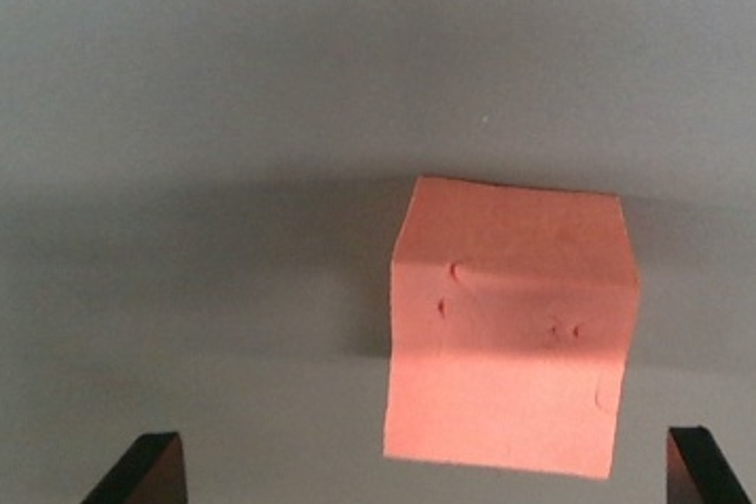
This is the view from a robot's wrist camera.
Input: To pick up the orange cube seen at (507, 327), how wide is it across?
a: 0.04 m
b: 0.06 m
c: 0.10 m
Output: b
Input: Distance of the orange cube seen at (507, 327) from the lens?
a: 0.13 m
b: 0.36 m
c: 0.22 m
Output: c
